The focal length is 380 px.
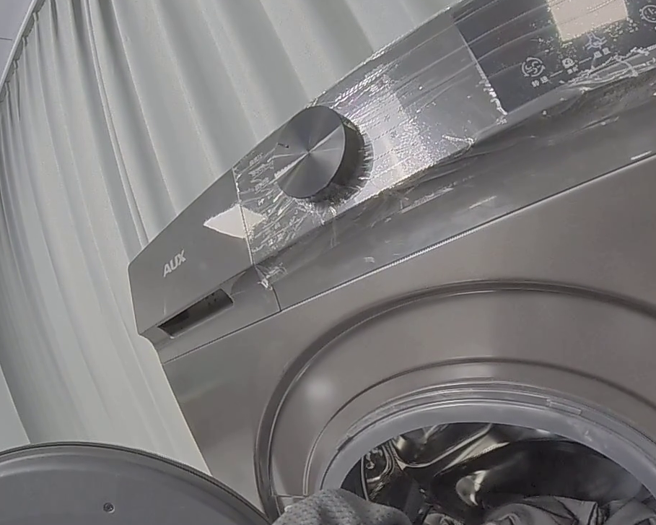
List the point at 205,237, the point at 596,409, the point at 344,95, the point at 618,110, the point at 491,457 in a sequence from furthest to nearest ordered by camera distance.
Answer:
the point at 491,457 → the point at 205,237 → the point at 344,95 → the point at 596,409 → the point at 618,110

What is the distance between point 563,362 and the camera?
188mm

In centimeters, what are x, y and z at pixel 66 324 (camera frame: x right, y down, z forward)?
(-141.9, 30.0, 176.5)

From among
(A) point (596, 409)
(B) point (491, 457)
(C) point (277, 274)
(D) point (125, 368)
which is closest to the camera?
(A) point (596, 409)

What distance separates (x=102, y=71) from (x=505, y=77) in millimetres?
1605

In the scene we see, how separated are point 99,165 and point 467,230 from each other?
5.130 ft

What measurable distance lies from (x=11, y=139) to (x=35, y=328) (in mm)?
1380

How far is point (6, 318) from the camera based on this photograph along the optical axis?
2762mm

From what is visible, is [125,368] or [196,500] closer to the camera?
[196,500]

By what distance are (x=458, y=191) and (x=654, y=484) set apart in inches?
8.41

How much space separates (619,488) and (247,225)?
599 millimetres

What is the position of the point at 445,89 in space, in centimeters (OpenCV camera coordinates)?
(6.4, -9.6, 19.5)

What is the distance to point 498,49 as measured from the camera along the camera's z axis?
17.8 centimetres

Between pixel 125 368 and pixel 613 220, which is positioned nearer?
pixel 613 220

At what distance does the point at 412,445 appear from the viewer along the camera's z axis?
0.582 meters

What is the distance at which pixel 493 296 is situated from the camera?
0.203 meters

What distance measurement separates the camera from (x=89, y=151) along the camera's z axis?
4.588 ft

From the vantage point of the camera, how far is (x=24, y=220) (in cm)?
206.6

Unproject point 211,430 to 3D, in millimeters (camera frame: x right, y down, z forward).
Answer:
(-127, 179, 369)

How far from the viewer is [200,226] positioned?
12.74 inches

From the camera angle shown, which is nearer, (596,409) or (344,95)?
(596,409)

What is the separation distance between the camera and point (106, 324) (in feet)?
4.812

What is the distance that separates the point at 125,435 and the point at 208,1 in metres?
1.792
